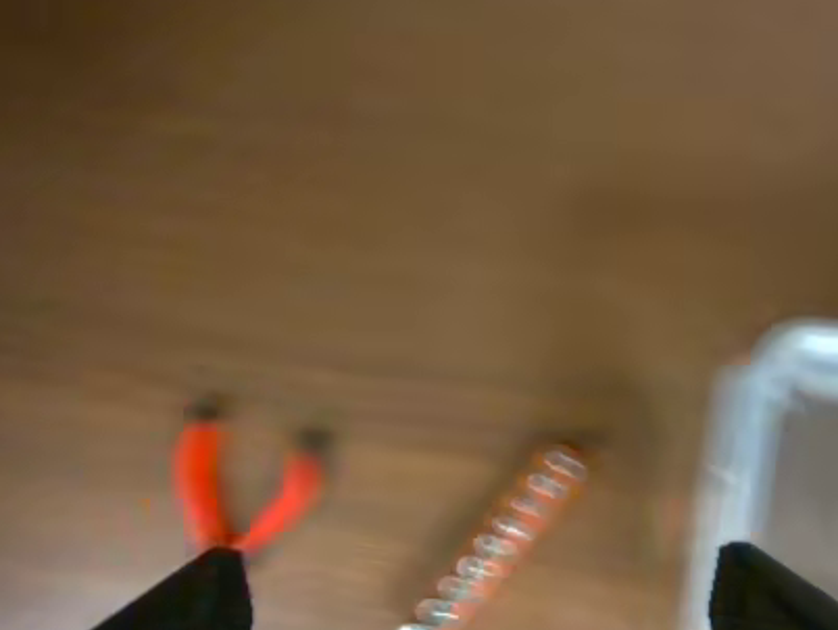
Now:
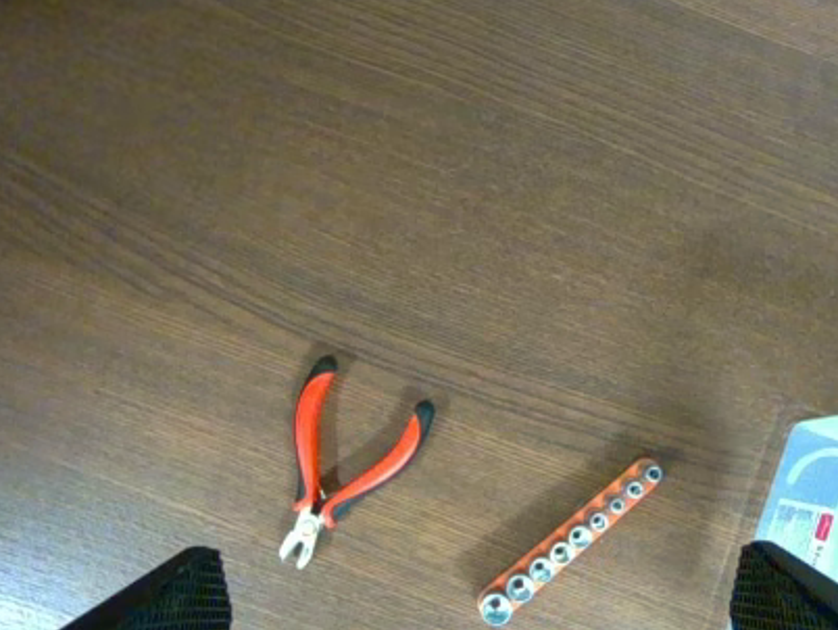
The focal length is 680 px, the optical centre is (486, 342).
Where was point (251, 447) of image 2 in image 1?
[147, 515]
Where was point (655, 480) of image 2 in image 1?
[565, 470]
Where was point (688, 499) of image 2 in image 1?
[618, 480]
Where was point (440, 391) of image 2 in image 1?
[323, 415]
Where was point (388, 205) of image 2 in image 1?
[235, 229]
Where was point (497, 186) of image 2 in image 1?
[345, 182]
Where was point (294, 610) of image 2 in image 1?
out of view
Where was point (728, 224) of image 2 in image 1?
[609, 163]
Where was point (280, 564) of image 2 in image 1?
hidden
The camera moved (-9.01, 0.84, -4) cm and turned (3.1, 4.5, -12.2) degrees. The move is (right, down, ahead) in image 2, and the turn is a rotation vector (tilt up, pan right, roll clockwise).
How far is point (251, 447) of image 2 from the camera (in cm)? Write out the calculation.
Match in image 1: (147, 515)
Lens distortion: small
With the camera's turn undone = (147, 515) rotated by (-3.1, -4.5, 12.2) degrees = (38, 477)
Shift in x = 38 - 251 = -213 px
Pixels from centre = 38 - 486 = -448 px
Depth = (focal length * move right - pixels from centre * move ahead) / shift = (680 * (-9.01) - (-448) * (-4)) / (-213) = (-6126.8 - 1792) / (-213) = -7918.8 / (-213) = 37.2 cm
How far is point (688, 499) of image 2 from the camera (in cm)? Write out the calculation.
Match in image 1: (618, 480)
Lens distortion: small
With the camera's turn undone = (618, 480) rotated by (-3.1, -4.5, 12.2) degrees = (529, 536)
Shift in x = 529 - 688 = -159 px
Pixels from centre = 529 - 486 = 43 px
Depth = (focal length * move right - pixels from centre * move ahead) / shift = (680 * (-9.01) - 43 * (-4)) / (-159) = (-6126.8 - (-172)) / (-159) = -5954.8 / (-159) = 37.5 cm
